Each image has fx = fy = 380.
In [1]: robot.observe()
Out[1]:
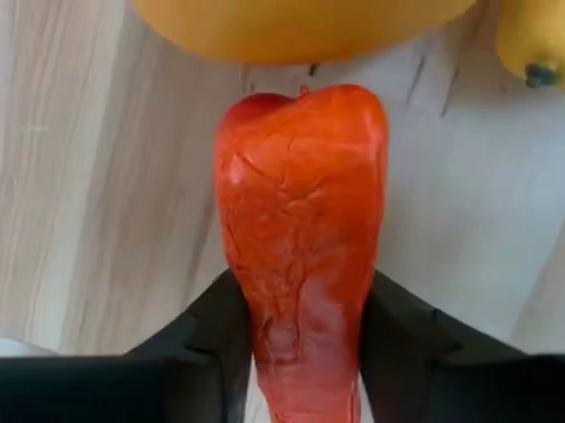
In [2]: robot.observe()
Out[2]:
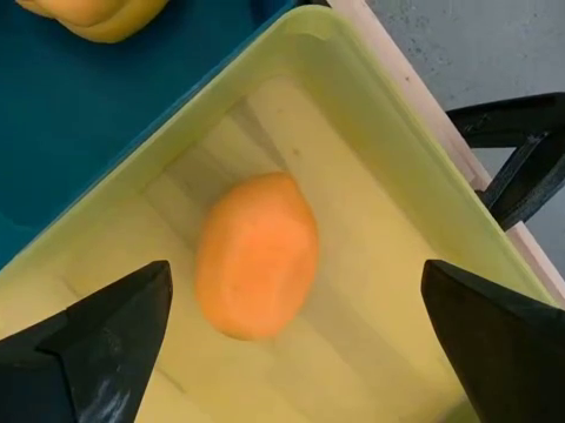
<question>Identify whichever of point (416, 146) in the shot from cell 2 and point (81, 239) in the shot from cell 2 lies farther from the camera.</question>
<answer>Seen from the camera, of point (416, 146) in the shot from cell 2 and point (81, 239) in the shot from cell 2 the further one is point (81, 239) in the shot from cell 2.</answer>
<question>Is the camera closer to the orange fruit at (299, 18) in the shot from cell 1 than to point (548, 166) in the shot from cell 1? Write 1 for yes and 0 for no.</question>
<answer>1</answer>
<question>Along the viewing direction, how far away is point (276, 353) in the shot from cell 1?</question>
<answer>From the lens, point (276, 353) in the shot from cell 1 is about 85 mm away.</answer>
